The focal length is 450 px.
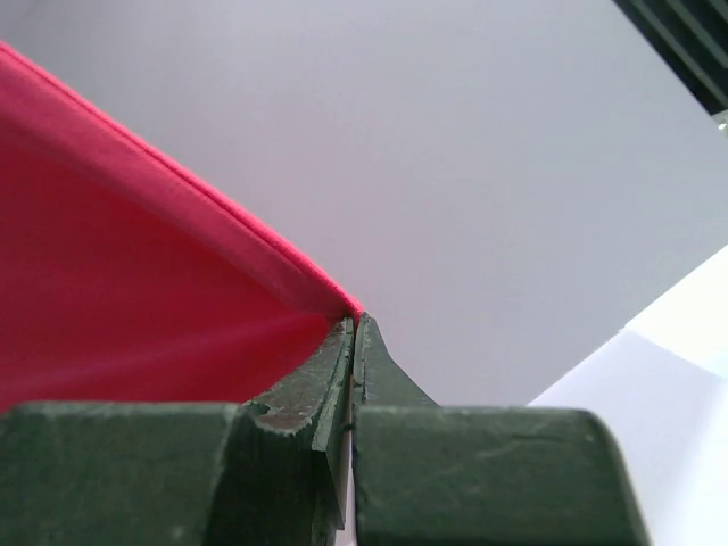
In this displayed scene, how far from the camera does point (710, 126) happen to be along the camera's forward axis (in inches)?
28.42

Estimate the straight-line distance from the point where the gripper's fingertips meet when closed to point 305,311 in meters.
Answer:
0.021

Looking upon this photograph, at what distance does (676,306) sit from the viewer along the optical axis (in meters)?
0.753

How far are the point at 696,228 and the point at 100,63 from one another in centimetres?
110.3

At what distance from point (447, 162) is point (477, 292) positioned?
23.5cm

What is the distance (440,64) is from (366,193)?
25.4cm

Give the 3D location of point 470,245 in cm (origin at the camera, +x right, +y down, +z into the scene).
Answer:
(17.0, -4.5, 78.6)

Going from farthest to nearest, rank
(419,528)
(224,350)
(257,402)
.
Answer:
1. (224,350)
2. (257,402)
3. (419,528)

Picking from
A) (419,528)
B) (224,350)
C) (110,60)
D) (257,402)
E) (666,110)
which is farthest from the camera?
(110,60)

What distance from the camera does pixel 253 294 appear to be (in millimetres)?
157

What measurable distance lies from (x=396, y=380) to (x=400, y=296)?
72.1 cm

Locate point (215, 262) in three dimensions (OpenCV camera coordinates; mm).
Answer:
(-53, -3, 150)

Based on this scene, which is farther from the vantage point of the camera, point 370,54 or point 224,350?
point 370,54

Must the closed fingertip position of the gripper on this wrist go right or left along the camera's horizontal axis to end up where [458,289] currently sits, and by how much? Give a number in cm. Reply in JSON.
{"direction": "right", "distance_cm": 15.8}

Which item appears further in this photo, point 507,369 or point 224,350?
point 507,369

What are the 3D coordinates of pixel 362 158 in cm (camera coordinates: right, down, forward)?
(-1.9, -19.8, 79.3)

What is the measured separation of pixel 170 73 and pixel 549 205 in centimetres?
72.5

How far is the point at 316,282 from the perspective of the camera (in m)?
0.149

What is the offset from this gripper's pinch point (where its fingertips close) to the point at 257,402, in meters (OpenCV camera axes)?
(-0.015, 0.005, -0.070)

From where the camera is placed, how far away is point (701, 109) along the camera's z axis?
2.370 feet

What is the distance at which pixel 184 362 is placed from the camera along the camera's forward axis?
0.524 feet

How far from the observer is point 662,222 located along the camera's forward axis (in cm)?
74.5

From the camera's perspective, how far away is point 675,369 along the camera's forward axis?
29.15 inches

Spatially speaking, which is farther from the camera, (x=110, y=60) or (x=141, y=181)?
(x=110, y=60)

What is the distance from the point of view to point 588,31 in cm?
73.0

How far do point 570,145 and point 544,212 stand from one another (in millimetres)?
119

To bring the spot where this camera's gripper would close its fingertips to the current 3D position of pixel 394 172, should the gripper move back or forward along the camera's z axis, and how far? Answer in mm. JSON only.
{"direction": "forward", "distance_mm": 640}
